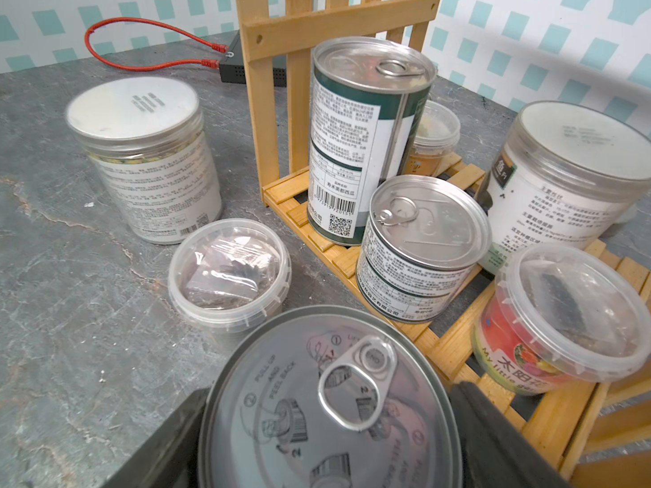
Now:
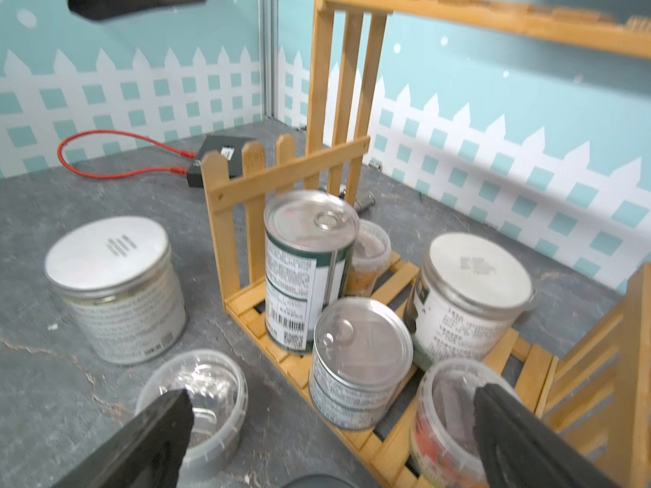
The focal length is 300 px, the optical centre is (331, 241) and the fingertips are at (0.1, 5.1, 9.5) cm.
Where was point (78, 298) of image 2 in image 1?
[104, 152]
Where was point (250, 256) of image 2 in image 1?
[290, 141]
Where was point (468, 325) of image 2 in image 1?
[567, 207]
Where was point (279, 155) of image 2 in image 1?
out of view
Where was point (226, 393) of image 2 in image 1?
[267, 265]
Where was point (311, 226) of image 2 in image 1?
[372, 71]
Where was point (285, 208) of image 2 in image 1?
[338, 53]
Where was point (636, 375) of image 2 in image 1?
out of view
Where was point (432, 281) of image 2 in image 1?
[522, 153]
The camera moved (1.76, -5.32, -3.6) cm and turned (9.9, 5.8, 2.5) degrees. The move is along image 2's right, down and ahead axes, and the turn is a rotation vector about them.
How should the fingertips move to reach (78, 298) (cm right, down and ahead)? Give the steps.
Same point in image 1: (104, 152)
Lens distortion: small, but non-square pixels can throw off triangulation
Depth by eye ~ 22.0 cm
Right of the camera ~ -18.6 cm
Down from the camera ~ 3.9 cm
From the fingertips = (right, down, depth) - fingertips = (-18.6, 3.9, 22.0) - (0.1, 5.1, 9.5) = (-18.7, -1.2, 12.5) cm
If I closed now, would that point be between the fingertips? no
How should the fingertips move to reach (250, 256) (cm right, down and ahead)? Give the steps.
Same point in image 1: (290, 141)
Lens distortion: small, but non-square pixels can throw off triangulation
Depth by eye ~ 31.6 cm
Right of the camera ~ -8.6 cm
Down from the camera ~ 1.4 cm
From the fingertips = (right, down, depth) - fingertips = (-8.6, 1.4, 31.6) - (0.1, 5.1, 9.5) = (-8.7, -3.7, 22.1) cm
If I closed now, would that point be between the fingertips? no
